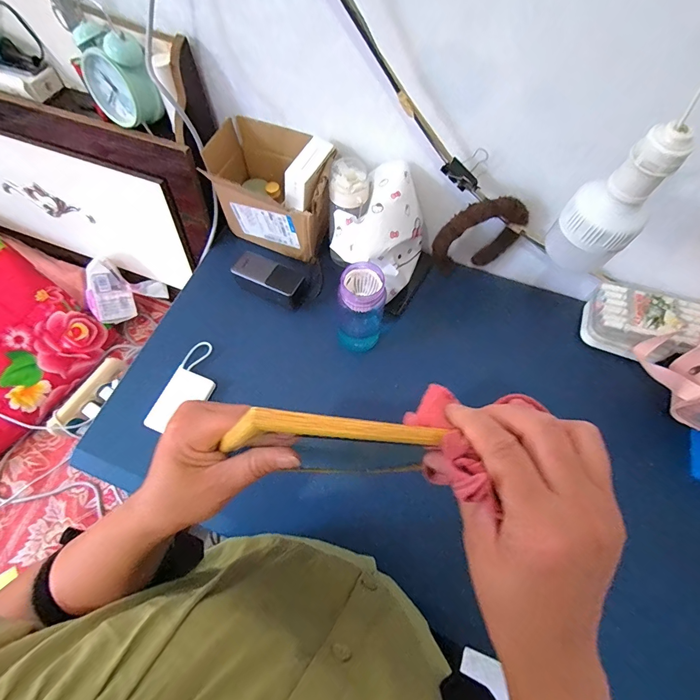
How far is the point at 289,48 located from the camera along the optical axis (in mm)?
545

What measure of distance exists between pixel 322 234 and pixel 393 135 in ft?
0.664

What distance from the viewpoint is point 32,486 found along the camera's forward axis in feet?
2.845

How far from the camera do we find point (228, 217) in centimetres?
74.3

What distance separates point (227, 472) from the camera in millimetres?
229

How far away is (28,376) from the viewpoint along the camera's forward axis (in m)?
0.913

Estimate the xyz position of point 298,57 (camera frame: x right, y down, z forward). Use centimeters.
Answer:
(-7.6, -43.3, 55.2)

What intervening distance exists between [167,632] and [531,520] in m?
0.201

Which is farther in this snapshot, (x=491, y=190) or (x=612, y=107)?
(x=491, y=190)

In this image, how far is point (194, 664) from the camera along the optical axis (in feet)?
0.619

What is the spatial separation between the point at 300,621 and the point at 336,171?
1.921ft

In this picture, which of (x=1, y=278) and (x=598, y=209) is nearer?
(x=598, y=209)

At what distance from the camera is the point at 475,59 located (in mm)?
479

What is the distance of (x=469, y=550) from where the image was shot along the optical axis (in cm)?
19.2

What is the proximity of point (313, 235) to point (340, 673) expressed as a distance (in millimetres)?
606

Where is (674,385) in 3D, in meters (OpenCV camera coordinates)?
(0.471, 0.051, 0.540)

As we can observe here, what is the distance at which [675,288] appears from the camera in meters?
0.640

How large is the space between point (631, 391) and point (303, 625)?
0.723m

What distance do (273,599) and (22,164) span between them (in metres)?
1.719

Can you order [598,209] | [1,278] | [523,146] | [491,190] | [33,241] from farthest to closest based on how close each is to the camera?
1. [33,241]
2. [1,278]
3. [491,190]
4. [523,146]
5. [598,209]

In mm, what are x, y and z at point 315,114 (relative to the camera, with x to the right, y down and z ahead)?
(-58, -391, 619)

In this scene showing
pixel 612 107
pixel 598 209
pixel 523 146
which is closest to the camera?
pixel 598 209

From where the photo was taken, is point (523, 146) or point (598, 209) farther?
point (523, 146)
